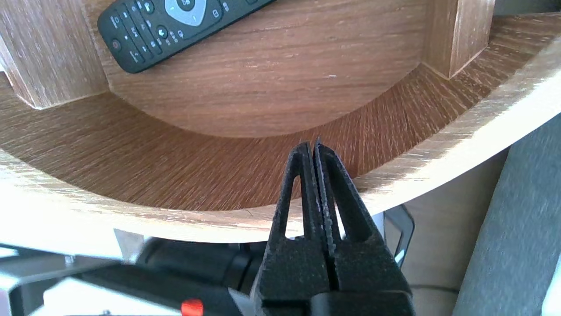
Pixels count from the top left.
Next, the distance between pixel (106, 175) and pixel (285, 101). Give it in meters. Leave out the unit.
0.134
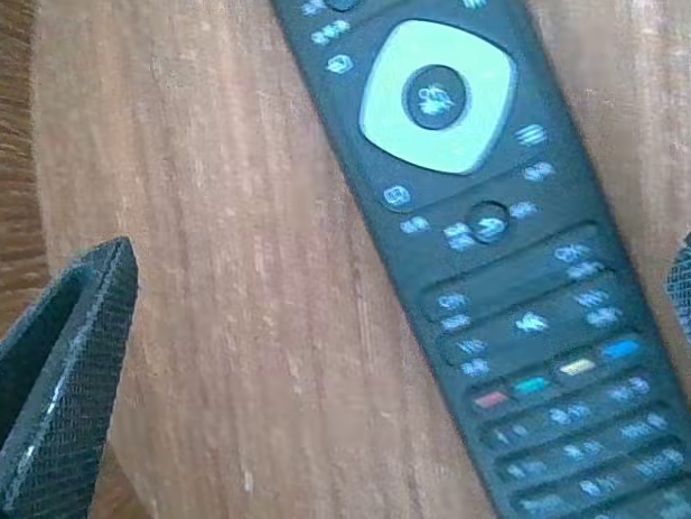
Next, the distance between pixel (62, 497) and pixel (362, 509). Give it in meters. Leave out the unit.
0.123
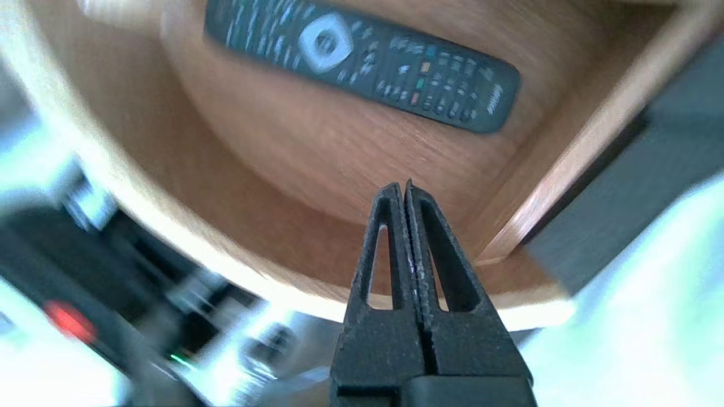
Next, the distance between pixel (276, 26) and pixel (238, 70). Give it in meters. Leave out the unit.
0.041
